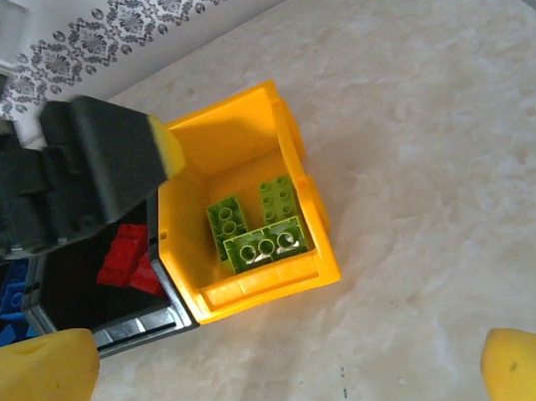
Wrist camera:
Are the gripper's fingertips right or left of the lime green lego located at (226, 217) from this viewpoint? right
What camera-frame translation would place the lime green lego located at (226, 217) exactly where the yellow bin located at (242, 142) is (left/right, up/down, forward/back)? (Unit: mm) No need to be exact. right: 12, up: 74, forward: 28
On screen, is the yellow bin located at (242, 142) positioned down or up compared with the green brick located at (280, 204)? up
